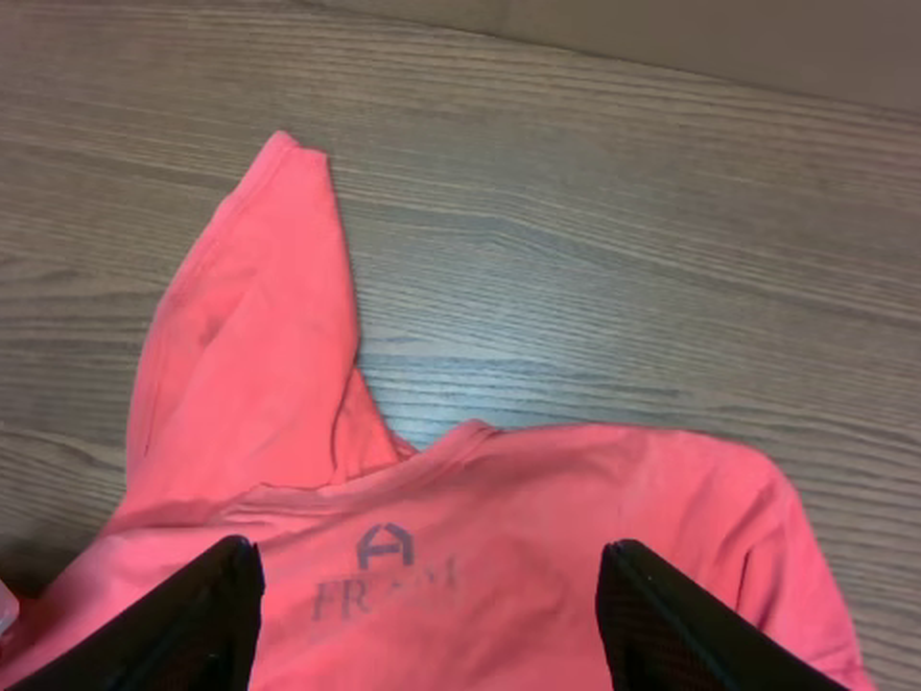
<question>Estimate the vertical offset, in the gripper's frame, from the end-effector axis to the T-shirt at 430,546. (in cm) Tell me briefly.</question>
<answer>It's 21.9 centimetres down.</answer>
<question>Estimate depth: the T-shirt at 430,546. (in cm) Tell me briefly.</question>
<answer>Close to 40.8 centimetres.</answer>
